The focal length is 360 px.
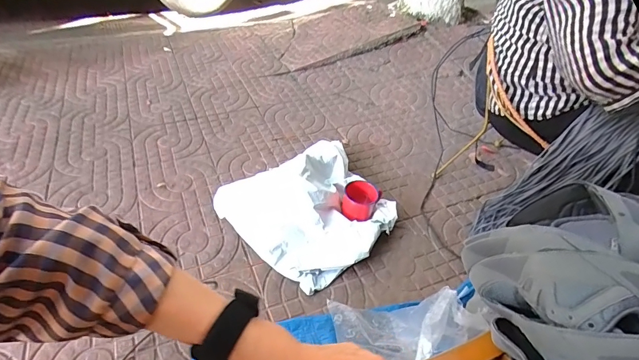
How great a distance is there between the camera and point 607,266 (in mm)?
418

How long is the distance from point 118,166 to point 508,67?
1.20 metres

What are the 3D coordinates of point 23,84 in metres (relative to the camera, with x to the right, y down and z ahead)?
(-1.422, -0.456, 1.641)

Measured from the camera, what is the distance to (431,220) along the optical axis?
43.85 inches

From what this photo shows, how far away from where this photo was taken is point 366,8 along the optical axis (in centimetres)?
211.1

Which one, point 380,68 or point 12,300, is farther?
point 380,68

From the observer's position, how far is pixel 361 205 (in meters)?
1.03

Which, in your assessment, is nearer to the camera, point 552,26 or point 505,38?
point 552,26

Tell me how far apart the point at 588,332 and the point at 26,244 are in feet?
1.68

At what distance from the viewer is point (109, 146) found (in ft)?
4.20

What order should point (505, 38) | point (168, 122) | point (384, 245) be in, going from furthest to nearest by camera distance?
point (168, 122)
point (384, 245)
point (505, 38)

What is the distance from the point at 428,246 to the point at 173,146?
91.9cm

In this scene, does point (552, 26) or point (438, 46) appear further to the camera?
point (438, 46)

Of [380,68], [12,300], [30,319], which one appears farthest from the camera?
[380,68]

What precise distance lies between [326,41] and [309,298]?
146.5 centimetres

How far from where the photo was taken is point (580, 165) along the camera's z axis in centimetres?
82.5

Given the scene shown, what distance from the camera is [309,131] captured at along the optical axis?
141.8cm

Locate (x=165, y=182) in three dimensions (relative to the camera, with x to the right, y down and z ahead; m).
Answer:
(-0.488, 0.007, 1.113)

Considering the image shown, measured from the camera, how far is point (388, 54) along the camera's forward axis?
1.85 m

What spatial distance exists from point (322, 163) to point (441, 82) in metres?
0.95

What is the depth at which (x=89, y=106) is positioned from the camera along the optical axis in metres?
1.48

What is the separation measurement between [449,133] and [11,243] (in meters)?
1.47

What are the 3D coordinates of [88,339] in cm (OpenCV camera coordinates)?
(-48.9, 33.8, 73.4)
